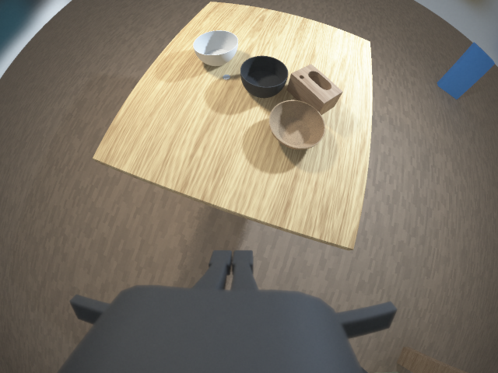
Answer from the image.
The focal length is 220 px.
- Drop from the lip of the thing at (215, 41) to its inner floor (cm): 5.5 centimetres
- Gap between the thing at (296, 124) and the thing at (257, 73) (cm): 3.5 centimetres
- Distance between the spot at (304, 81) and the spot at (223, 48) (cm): 26.9 centimetres
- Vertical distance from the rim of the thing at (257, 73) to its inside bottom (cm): 4.5 centimetres
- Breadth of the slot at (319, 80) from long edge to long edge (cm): 3.3 centimetres
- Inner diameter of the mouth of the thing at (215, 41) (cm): 11.4 centimetres
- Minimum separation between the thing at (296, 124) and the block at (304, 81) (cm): 0.9 centimetres
